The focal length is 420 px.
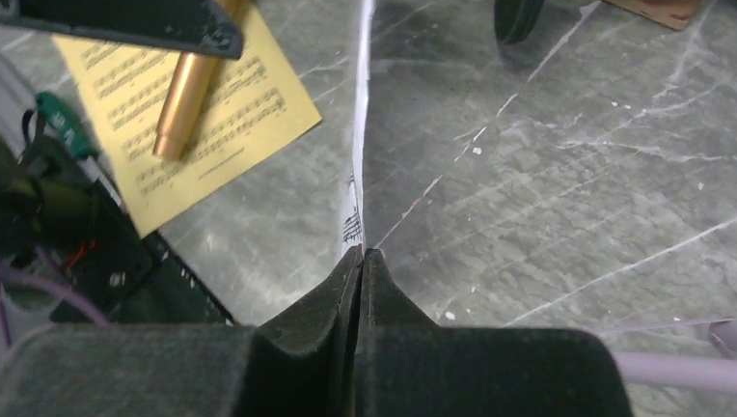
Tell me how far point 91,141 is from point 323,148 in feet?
0.823

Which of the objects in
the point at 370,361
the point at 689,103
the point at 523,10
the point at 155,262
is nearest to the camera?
the point at 370,361

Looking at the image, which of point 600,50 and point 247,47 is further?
point 247,47

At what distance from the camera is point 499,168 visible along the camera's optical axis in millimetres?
357

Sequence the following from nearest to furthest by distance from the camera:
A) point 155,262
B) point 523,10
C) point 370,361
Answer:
1. point 370,361
2. point 523,10
3. point 155,262

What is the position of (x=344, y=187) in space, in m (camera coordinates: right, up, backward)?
(-0.021, 0.019, -0.380)

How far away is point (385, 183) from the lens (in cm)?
37.4

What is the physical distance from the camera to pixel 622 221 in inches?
13.07

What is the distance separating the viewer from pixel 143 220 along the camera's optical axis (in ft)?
1.349

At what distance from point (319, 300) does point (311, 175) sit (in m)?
0.301

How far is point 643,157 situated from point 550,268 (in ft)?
0.396

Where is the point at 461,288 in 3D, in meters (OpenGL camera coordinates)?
(0.078, -0.066, -0.347)

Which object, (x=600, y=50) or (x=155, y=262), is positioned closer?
(x=600, y=50)

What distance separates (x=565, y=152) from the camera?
34.9 cm

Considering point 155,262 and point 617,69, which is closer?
point 617,69

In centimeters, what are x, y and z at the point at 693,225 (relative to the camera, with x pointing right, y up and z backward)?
(25.8, -1.3, -32.2)

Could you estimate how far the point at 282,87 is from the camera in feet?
1.339

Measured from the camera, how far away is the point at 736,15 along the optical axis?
1.120ft

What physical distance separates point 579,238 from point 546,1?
0.218 meters

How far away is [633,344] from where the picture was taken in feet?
1.038

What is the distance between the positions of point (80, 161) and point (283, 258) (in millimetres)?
242

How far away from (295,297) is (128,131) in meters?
0.248

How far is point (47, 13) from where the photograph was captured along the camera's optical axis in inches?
5.88
